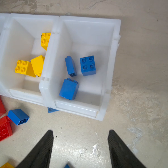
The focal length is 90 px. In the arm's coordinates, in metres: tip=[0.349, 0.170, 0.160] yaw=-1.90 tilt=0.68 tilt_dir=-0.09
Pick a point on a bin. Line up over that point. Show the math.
Bin: pixel (75, 108)
Spot straight below the gripper: (89, 118)
Offset right in the image ~ -0.027 m
Offset up in the image ~ 0.019 m
Image right, in the arm's axes = (cos(yaw), sin(yaw)) = (cos(-1.90), sin(-1.90)) = (-0.323, -0.946)
Image up, in the arm's axes = (-sin(yaw), cos(yaw)) = (0.946, -0.323)
Move = offset right * image right + offset up * image up = -0.027 * (-0.323, -0.946) + 0.019 * (0.946, -0.323) = (0.027, 0.019) m
New position = tip + move = (0.349, 0.170) + (0.027, 0.019) = (0.376, 0.189) m
Distance to move = sqrt(0.027**2 + 0.019**2) = 0.033 m
Lined up before the move (within 0.02 m)? 0.033 >= 0.02, so no
